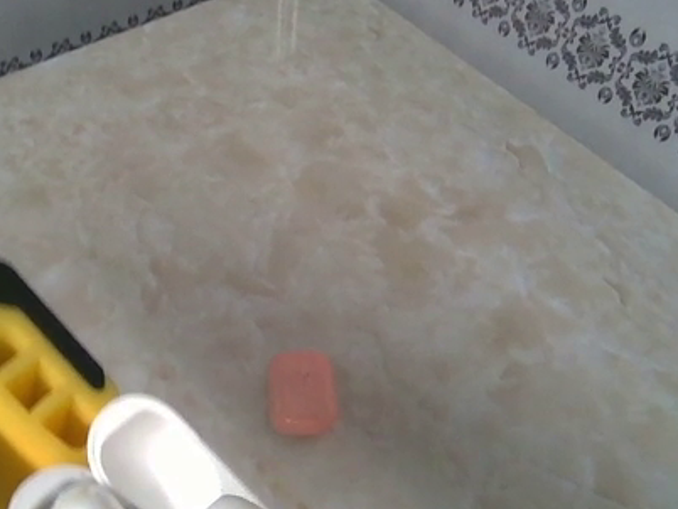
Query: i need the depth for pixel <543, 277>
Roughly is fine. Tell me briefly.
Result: Roughly 0.54 m from the viewpoint.
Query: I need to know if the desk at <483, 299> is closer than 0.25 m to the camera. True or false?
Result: False
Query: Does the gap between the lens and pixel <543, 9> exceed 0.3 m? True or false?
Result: True
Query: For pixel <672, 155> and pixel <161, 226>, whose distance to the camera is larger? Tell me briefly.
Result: Pixel <672, 155> sits farther back.
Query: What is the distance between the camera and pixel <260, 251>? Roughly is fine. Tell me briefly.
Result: 0.52 m.
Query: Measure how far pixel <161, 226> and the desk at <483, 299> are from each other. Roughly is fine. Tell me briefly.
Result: 0.26 m or so.
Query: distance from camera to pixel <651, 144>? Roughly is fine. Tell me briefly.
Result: Roughly 0.62 m from the viewpoint.
